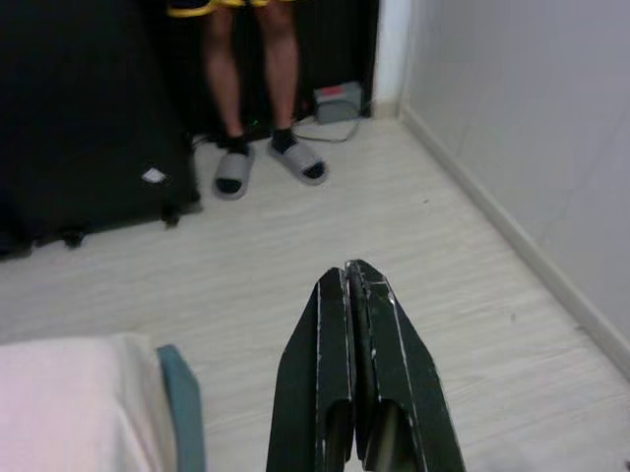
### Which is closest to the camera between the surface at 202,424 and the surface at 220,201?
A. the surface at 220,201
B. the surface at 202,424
B

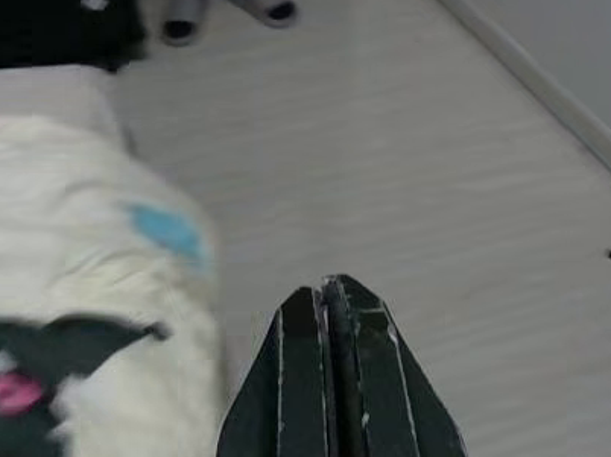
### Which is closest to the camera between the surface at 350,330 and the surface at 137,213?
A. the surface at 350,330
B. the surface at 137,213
A

